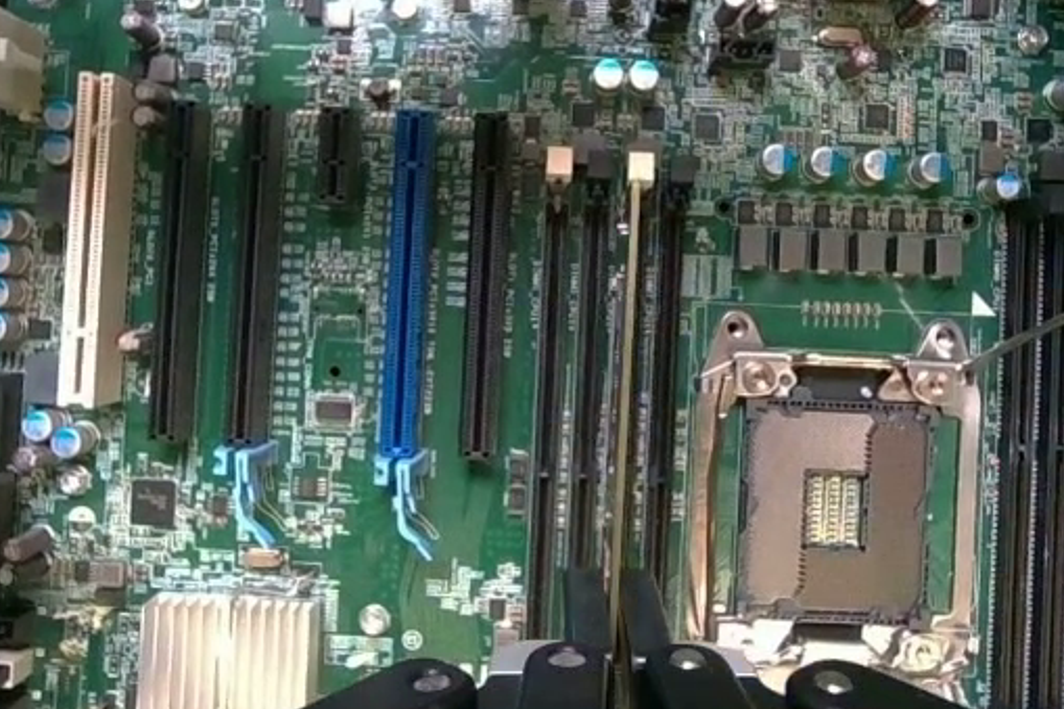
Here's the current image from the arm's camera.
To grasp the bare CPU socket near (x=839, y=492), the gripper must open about 0.05 meters.
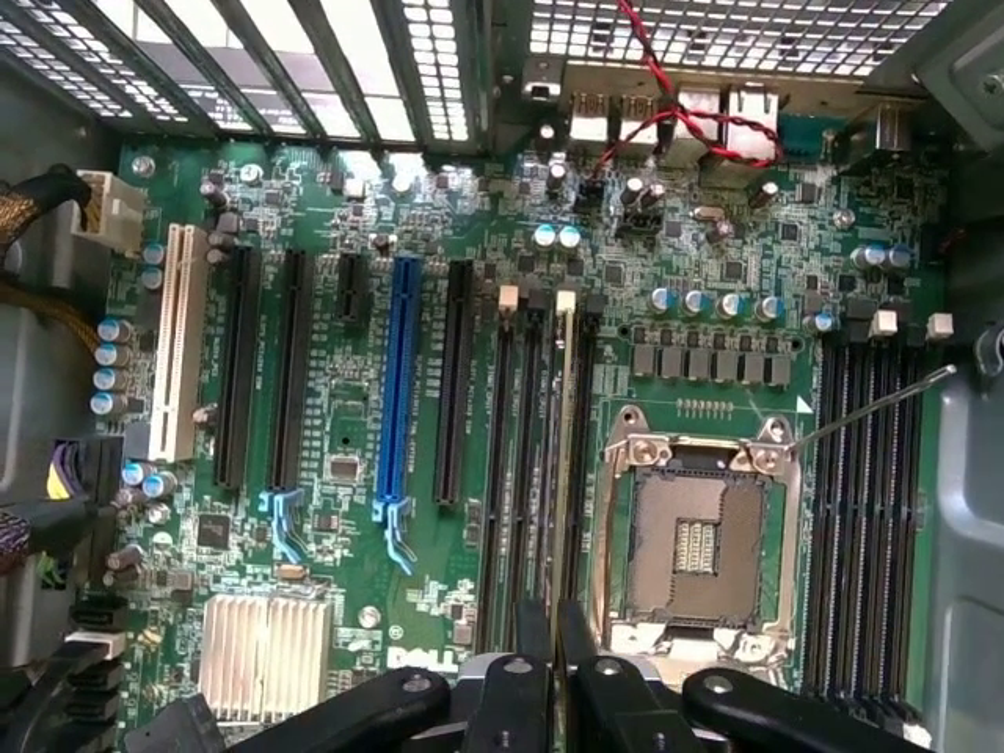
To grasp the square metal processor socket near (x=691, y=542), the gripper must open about 0.05 meters.
